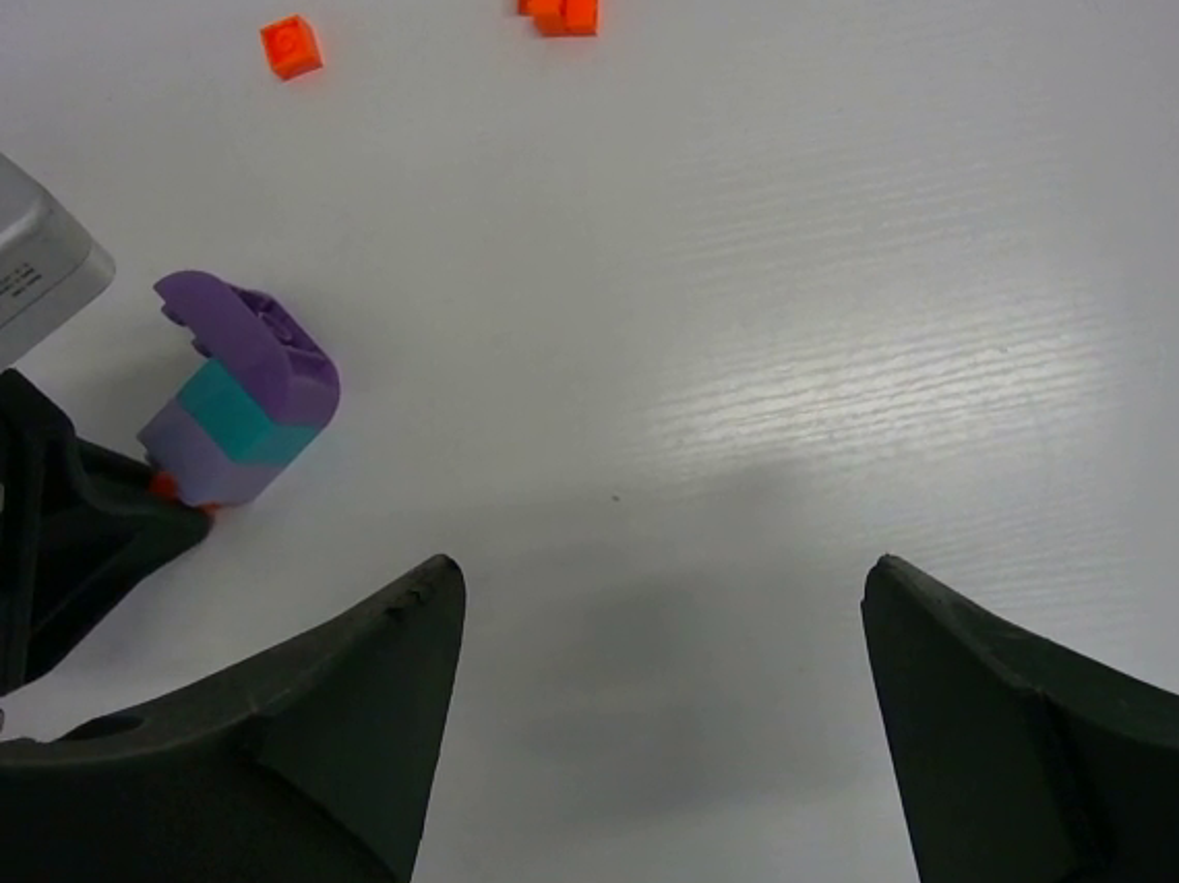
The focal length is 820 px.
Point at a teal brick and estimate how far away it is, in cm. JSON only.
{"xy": [218, 402], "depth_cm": 26.3}
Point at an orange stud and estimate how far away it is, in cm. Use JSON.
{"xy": [286, 40], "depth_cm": 28.8}
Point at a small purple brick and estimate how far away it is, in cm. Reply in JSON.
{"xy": [176, 443], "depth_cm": 26.4}
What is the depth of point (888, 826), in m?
0.271
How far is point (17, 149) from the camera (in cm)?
30.4
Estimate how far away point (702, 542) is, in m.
0.278
